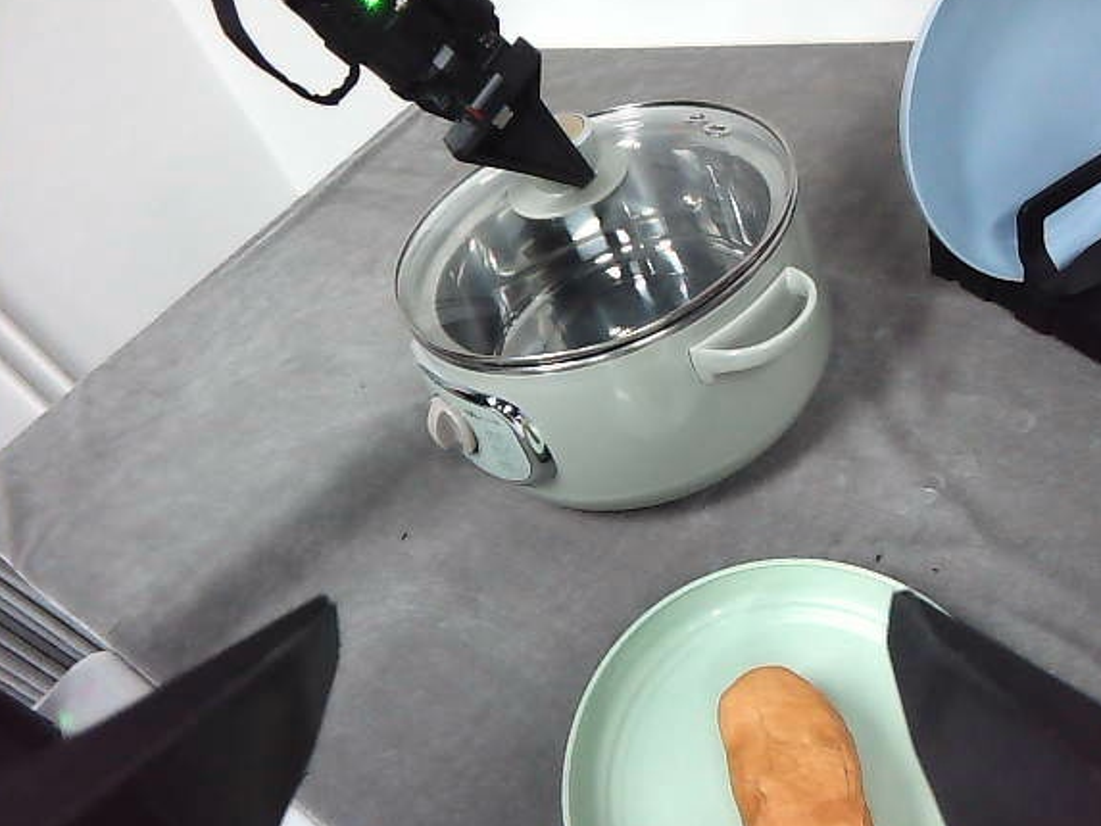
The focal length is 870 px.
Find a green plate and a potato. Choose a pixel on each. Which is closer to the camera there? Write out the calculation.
Green plate: at (648, 744), depth ≈ 41.4 cm
Potato: at (798, 767), depth ≈ 34.0 cm
Comparison: 34.0 < 41.4
Answer: potato
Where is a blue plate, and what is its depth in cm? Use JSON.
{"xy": [1048, 93], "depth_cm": 51.5}
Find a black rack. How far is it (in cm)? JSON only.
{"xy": [1098, 242], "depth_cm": 52.4}
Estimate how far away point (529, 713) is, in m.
0.454
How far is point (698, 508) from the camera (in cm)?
51.1
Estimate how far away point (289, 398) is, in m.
0.720
